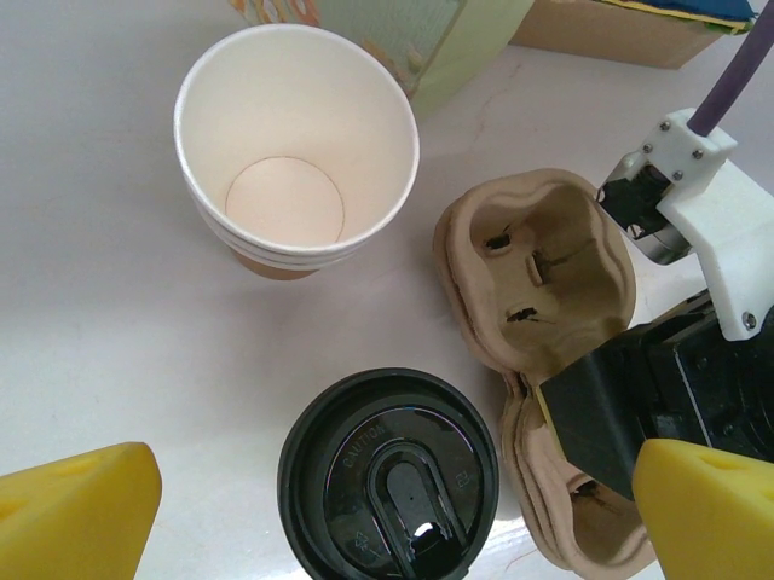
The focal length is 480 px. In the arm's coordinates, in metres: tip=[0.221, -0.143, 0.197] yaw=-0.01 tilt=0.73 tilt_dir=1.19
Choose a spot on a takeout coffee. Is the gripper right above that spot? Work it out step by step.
Takeout coffee: pixel (390, 471)
Spot straight below the gripper: (325, 434)
Offset right in the picture ≈ 0.023 m
Offset up in the picture ≈ -0.014 m
Picture right, in the arm's axes = (cos(yaw), sin(yaw)) = (cos(-0.01), sin(-0.01)) = (1.000, -0.010)
Picture up, in the arm's axes = (-sin(yaw), cos(yaw)) = (0.010, 1.000)
Move = offset right × picture right + offset up × picture up = 0.023 × (1.000, -0.010) + (-0.014) × (0.010, 1.000) = (0.023, -0.014) m
Goal = tip + move = (0.221, -0.143) + (0.023, -0.014) = (0.244, -0.157) m
Length of the move = √(0.023² + (-0.014)²) = 0.027 m
Lined up (within 0.02 m)? 0.027 ≥ 0.02, so no
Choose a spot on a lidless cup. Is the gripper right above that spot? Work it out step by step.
Lidless cup: pixel (296, 133)
Spot straight below the gripper: (325, 434)
Offset right in the picture ≈ -0.009 m
Offset up in the picture ≈ 0.142 m
Picture right, in the arm's axes = (cos(yaw), sin(yaw)) = (cos(-0.01), sin(-0.01)) = (1.000, -0.010)
Picture up, in the arm's axes = (-sin(yaw), cos(yaw)) = (0.010, 1.000)
Move = offset right × picture right + offset up × picture up = -0.009 × (1.000, -0.010) + 0.142 × (0.010, 1.000) = (-0.008, 0.142) m
Goal = tip + move = (0.221, -0.143) + (-0.008, 0.142) = (0.213, -0.001) m
Length of the move = √((-0.008)² + 0.142²) = 0.142 m
Lined up (within 0.02 m)? 0.142 ≥ 0.02, so no
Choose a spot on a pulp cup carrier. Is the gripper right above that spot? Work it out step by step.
Pulp cup carrier: pixel (538, 254)
Spot straight below the gripper: (325, 434)
Offset right in the picture ≈ 0.145 m
Offset up in the picture ≈ 0.098 m
Picture right, in the arm's axes = (cos(yaw), sin(yaw)) = (cos(-0.01), sin(-0.01)) = (1.000, -0.010)
Picture up, in the arm's axes = (-sin(yaw), cos(yaw)) = (0.010, 1.000)
Move = offset right × picture right + offset up × picture up = 0.145 × (1.000, -0.010) + 0.098 × (0.010, 1.000) = (0.146, 0.097) m
Goal = tip + move = (0.221, -0.143) + (0.146, 0.097) = (0.367, -0.046) m
Length of the move = √(0.146² + 0.097²) = 0.175 m
Lined up (within 0.02 m)? 0.175 ≥ 0.02, so no
